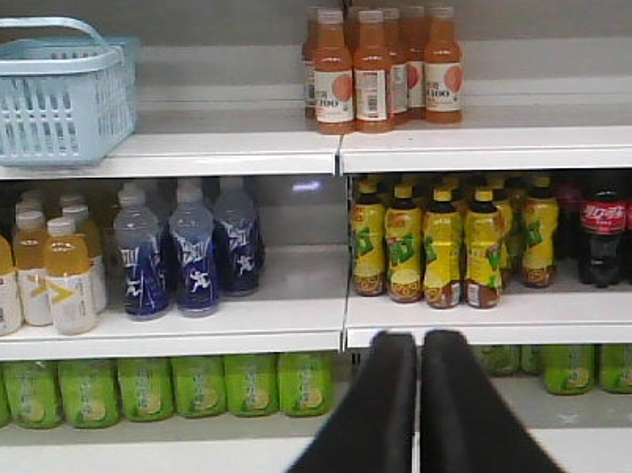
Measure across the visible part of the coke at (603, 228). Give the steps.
Physical size ~ 7.5 cm
Opposite edges: (581, 227), (625, 229)
Apparent size = sqrt((625 - 581)**2 + (229 - 227)**2) = 44 px
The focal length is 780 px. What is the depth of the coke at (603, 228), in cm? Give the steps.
Depth = focal length * physical size / apparent size = 780 * 7.5 / 44 = 133.0 cm
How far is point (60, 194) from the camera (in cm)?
135.3
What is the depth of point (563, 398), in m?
1.488
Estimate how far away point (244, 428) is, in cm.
142.7
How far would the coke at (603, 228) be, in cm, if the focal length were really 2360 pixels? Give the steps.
Depth = focal length * physical size / apparent size = 2360 * 7.5 / 44 = 402.3 cm
